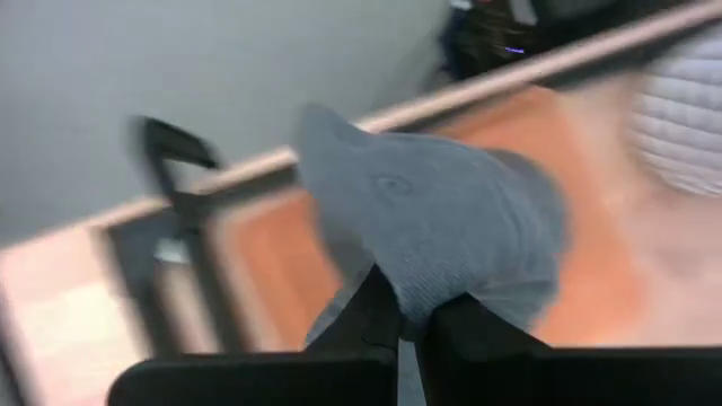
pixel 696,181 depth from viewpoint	11.2 inches
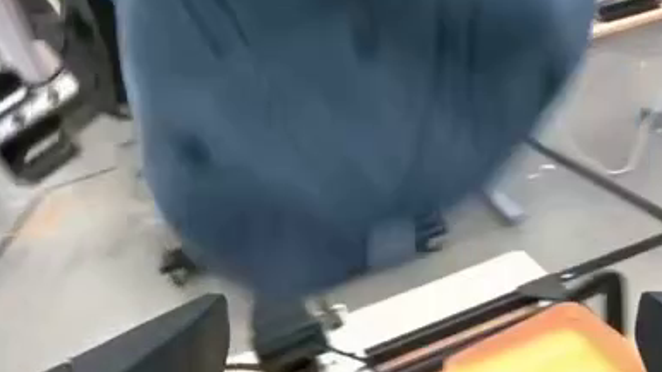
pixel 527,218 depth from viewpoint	102.3 inches
